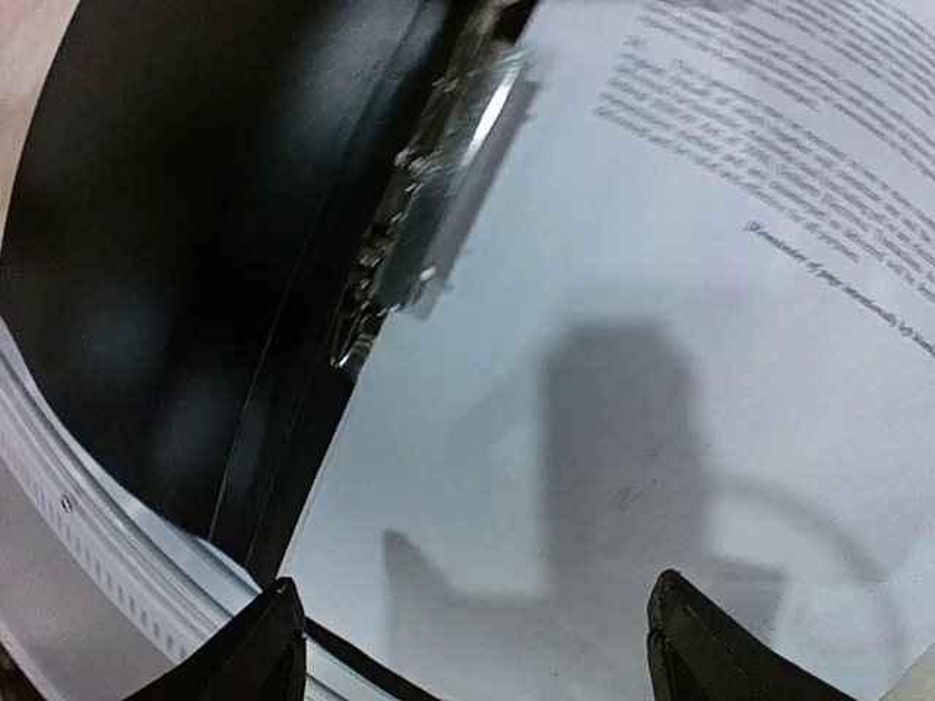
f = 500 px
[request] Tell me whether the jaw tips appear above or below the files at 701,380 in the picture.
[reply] In the picture, the jaw tips are below the files at 701,380.
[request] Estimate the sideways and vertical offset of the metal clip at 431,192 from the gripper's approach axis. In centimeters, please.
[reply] You'd move 1.0 cm to the left and 7.2 cm up.
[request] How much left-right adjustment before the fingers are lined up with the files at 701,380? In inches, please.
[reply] 2.3 in to the right, roughly.
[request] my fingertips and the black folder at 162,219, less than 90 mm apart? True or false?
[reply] false
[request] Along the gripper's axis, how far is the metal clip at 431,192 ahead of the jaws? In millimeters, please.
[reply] Roughly 63 mm ahead of the tips.
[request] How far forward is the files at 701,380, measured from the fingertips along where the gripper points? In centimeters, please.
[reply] Approximately 4.3 cm.
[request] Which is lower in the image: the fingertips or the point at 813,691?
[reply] In the image, the point at 813,691 appears lower than the fingertips.
